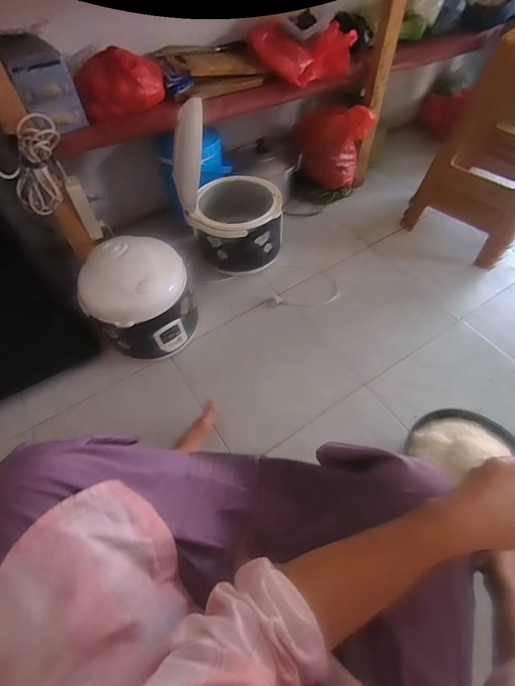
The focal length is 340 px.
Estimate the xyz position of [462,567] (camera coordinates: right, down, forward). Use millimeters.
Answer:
(195, 213, 324)

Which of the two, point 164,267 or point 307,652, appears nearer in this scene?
point 307,652

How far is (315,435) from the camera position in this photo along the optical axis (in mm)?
854

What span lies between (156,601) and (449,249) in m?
1.24

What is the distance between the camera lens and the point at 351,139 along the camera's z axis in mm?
1180

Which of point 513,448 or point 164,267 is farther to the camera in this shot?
point 164,267

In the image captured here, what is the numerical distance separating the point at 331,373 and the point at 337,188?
0.81 m

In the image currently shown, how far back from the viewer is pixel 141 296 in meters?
0.80

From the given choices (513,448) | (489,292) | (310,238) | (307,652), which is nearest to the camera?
(307,652)

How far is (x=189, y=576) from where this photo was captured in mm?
454

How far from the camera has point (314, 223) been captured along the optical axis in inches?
53.09

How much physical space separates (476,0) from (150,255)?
4.946ft

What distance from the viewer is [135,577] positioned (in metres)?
0.39

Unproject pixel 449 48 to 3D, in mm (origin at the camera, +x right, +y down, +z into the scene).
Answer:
(729, -1117, 1286)

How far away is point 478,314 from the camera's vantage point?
109.2cm

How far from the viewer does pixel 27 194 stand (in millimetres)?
821

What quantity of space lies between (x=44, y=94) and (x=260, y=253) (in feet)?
2.13

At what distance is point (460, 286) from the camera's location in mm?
1150

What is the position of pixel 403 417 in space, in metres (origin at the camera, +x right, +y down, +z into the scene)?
(0.368, 0.187, 0.858)

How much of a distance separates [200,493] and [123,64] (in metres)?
1.00

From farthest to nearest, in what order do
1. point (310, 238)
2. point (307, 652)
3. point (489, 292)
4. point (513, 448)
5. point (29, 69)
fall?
point (310, 238) → point (489, 292) → point (29, 69) → point (513, 448) → point (307, 652)

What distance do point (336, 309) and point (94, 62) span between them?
89.0 centimetres

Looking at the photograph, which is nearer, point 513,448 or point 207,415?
point 513,448
